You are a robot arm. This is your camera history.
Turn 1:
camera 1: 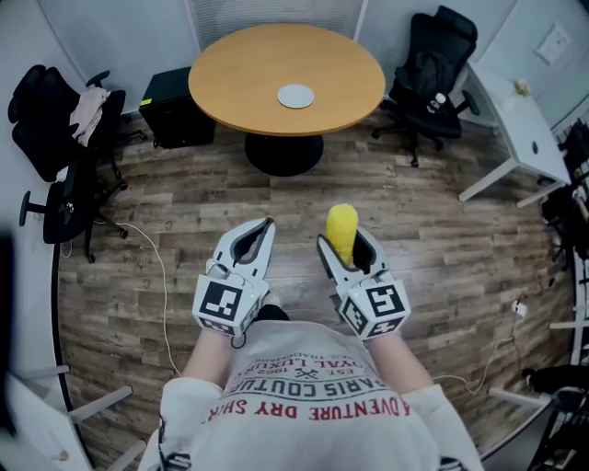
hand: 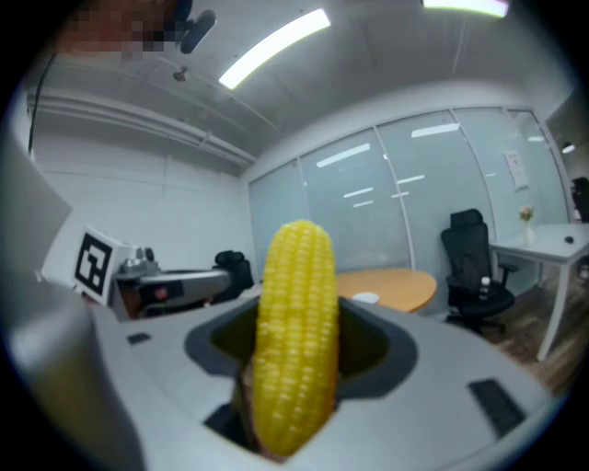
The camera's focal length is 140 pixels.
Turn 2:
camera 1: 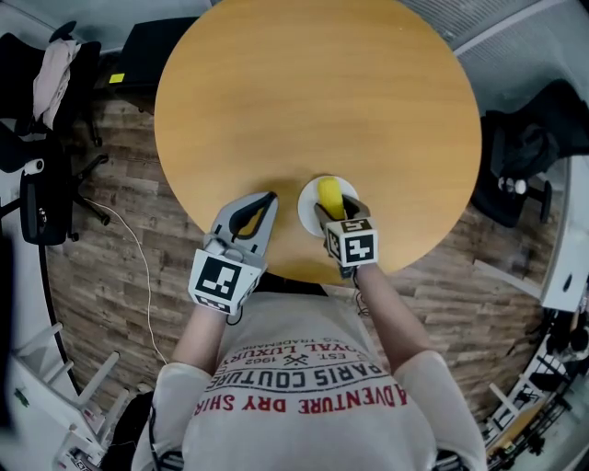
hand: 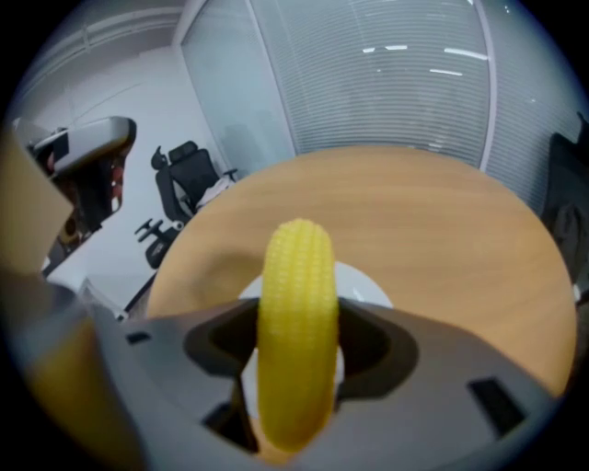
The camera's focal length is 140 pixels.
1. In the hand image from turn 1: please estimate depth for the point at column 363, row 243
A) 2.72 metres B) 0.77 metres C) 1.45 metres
C) 1.45 metres
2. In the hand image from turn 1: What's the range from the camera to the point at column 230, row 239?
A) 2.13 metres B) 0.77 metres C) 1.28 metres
A) 2.13 metres
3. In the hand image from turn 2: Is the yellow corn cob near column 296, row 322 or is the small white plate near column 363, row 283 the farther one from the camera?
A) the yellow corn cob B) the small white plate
B) the small white plate
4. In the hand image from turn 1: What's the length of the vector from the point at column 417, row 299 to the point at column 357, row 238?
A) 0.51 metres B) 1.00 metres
B) 1.00 metres
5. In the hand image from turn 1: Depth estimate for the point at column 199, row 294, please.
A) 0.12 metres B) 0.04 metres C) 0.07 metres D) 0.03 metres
A) 0.12 metres
